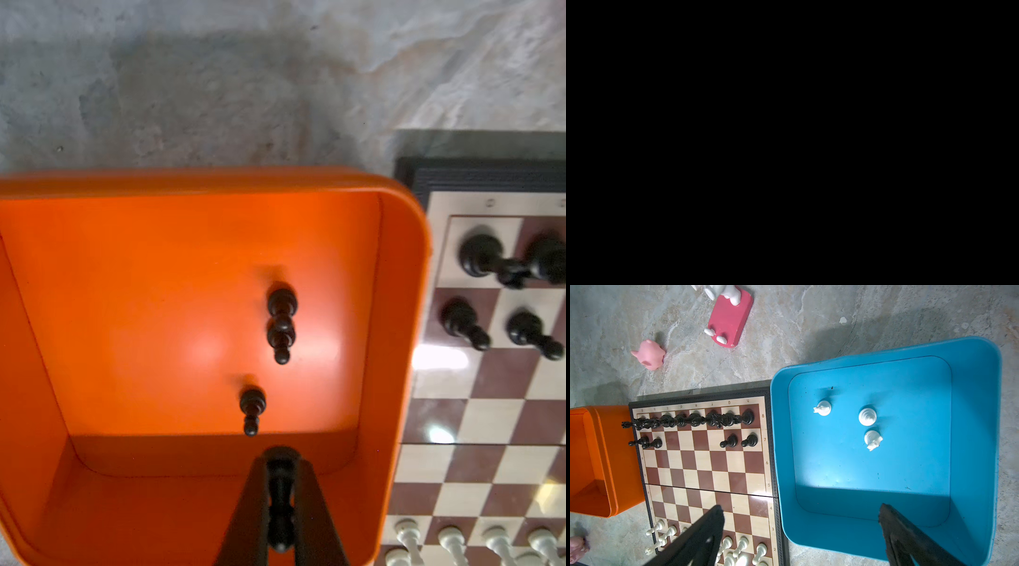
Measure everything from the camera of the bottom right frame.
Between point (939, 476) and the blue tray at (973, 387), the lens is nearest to the blue tray at (973, 387).
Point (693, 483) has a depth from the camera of 10.4 inches.
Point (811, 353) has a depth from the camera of 8.0 inches.
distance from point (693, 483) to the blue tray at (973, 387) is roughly 14.7 inches
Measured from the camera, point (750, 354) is 9.0 inches away.
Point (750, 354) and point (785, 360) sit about 2.1 inches from each other.
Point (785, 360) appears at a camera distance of 8.4 inches.
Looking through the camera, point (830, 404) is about 7.9 inches away.
